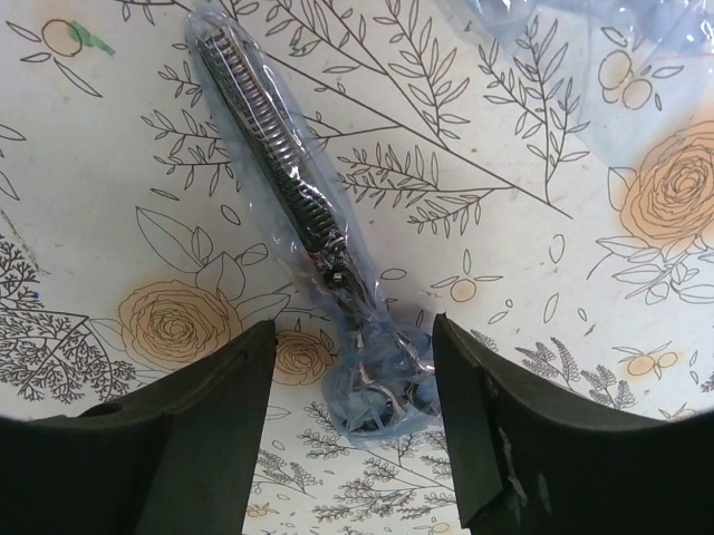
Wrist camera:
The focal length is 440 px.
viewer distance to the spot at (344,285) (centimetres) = 14
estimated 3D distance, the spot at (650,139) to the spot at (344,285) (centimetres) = 10
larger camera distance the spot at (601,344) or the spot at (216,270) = spot at (601,344)
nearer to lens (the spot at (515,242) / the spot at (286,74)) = spot at (286,74)
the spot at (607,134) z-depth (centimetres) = 13
